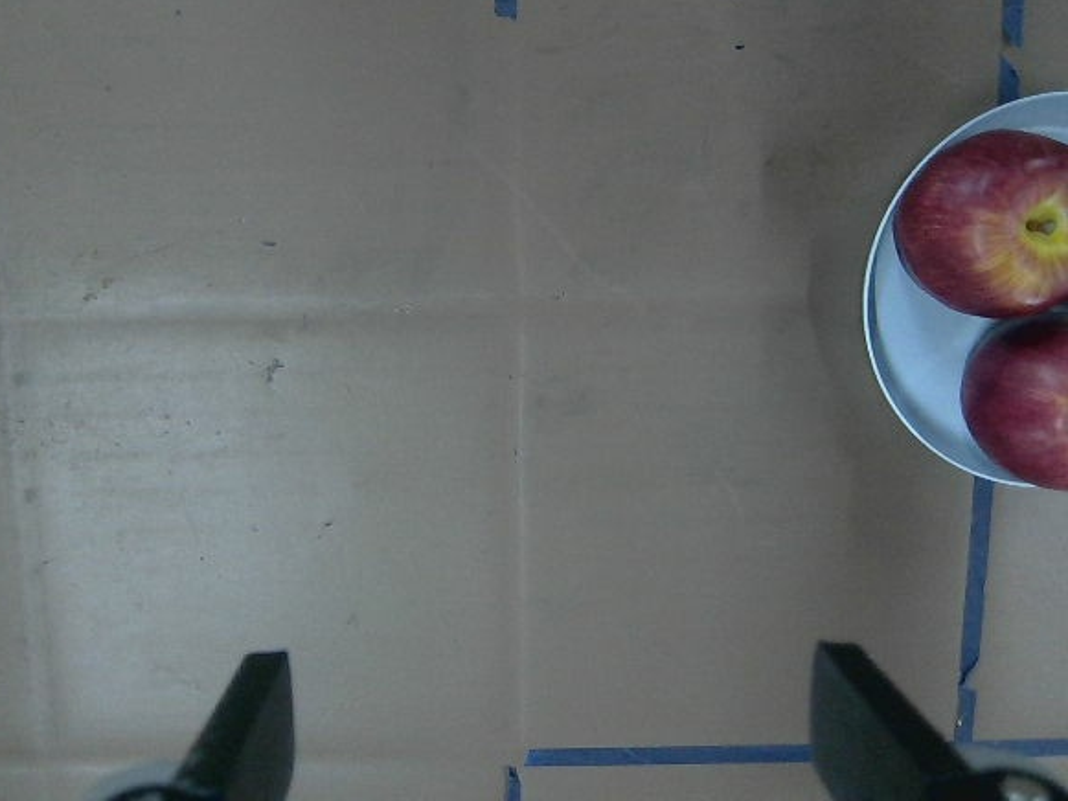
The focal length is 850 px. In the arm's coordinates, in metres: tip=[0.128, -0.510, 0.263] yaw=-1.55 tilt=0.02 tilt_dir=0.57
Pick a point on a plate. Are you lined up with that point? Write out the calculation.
Plate: pixel (923, 342)
Going straight down, the gripper lands at: (515, 437)
Gap right in the image ≈ 0.195 m
Gap up in the image ≈ 0.044 m
Image right, in the arm's axes = (cos(yaw), sin(yaw)) = (cos(-1.55), sin(-1.55)) = (0.021, -1.000)
Image up, in the arm's axes = (-sin(yaw), cos(yaw)) = (1.000, 0.021)
Move = gap right · image right + gap up · image up = 0.195 · (0.021, -1.000) + 0.044 · (1.000, 0.021) = (0.048, -0.194) m
Goal = tip + move = (0.128, -0.510) + (0.048, -0.194) = (0.176, -0.704) m
Length of the move = √(0.048² + (-0.194)²) = 0.200 m
Lined up (within 0.02 m)? 0.200 ≥ 0.02, so no
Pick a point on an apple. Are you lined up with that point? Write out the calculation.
Apple: pixel (980, 223)
Going straight down, the gripper lands at: (515, 437)
Gap right in the image ≈ 0.186 m
Gap up in the image ≈ 0.096 m
Image right, in the arm's axes = (cos(yaw), sin(yaw)) = (cos(-1.55), sin(-1.55)) = (0.021, -1.000)
Image up, in the arm's axes = (-sin(yaw), cos(yaw)) = (1.000, 0.021)
Move = gap right · image right + gap up · image up = 0.186 · (0.021, -1.000) + 0.096 · (1.000, 0.021) = (0.100, -0.184) m
Goal = tip + move = (0.128, -0.510) + (0.100, -0.184) = (0.228, -0.694) m
Length of the move = √(0.100² + (-0.184)²) = 0.209 m
Lined up (within 0.02 m)? 0.209 ≥ 0.02, so no
